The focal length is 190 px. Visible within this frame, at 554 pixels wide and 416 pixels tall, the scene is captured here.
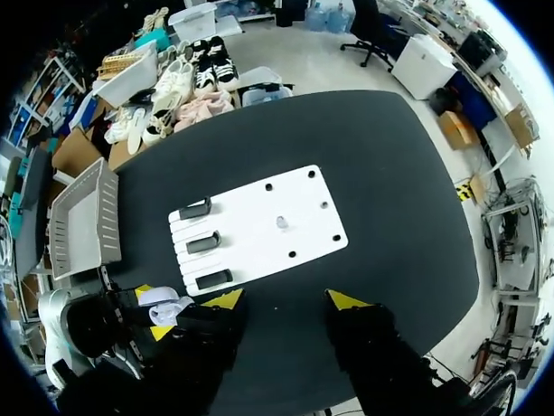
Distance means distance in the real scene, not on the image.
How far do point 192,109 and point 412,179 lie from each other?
75.2 centimetres

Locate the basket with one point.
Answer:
(84, 220)

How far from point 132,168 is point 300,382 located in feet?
1.980

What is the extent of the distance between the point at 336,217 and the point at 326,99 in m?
0.293

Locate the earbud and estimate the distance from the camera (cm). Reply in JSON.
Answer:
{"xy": [282, 223], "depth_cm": 29.4}

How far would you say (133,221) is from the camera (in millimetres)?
333

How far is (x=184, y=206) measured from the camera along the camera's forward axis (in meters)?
0.338

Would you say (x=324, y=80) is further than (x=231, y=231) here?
Yes

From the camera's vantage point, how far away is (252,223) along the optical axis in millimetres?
320

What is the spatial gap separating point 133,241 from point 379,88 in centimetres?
212.4

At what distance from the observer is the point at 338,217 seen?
0.322 metres

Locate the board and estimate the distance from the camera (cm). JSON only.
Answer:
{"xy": [300, 247], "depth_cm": 31.0}

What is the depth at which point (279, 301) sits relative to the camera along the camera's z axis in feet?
0.968

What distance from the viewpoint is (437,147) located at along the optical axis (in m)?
1.259

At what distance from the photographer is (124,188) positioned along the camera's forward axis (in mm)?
354

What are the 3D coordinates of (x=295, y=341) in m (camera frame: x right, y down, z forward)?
(0.030, 0.235, 0.277)

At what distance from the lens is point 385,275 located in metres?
0.302

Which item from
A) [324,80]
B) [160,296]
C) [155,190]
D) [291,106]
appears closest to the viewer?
[160,296]

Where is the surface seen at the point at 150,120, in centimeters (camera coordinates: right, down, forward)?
(-50.5, -35.4, 57.9)

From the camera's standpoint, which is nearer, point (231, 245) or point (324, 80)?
point (231, 245)
